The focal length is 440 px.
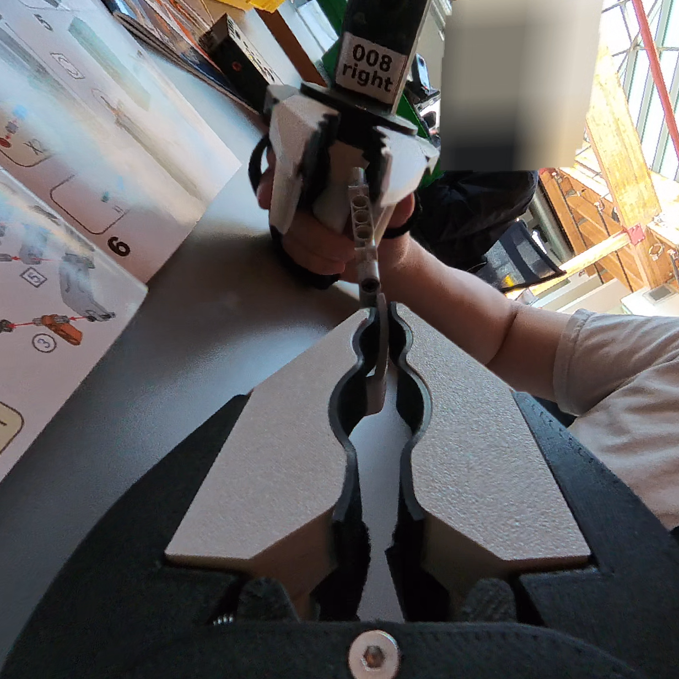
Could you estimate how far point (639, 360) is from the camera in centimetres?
38.5

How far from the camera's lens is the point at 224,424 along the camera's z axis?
0.091m

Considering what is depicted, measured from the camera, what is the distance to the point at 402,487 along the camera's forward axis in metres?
0.073

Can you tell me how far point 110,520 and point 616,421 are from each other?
0.393 meters

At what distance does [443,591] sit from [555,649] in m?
0.174

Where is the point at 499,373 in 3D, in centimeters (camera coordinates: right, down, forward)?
(18.2, 3.9, 47.2)

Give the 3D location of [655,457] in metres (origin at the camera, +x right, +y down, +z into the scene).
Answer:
(0.242, 0.090, 0.308)

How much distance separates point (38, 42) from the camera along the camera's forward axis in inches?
7.93

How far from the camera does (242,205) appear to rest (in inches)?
11.55

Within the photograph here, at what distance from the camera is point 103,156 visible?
0.628 feet

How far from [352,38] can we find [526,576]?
29.4 cm

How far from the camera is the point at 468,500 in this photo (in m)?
0.070

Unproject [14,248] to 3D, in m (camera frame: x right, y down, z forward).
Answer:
(-0.080, -0.023, 0.123)

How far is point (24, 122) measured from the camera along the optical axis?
165 millimetres

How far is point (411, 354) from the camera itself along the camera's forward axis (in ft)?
0.350
